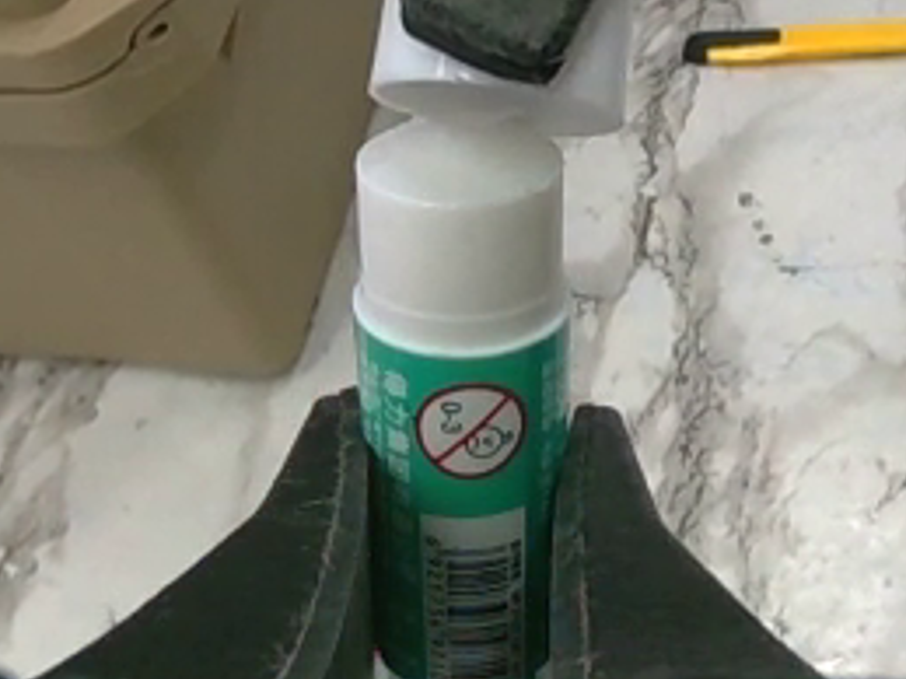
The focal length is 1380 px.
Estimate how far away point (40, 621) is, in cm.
45.6
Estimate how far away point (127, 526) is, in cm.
47.1
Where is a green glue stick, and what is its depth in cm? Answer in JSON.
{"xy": [459, 222], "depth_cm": 11.0}
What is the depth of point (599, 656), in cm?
8.1
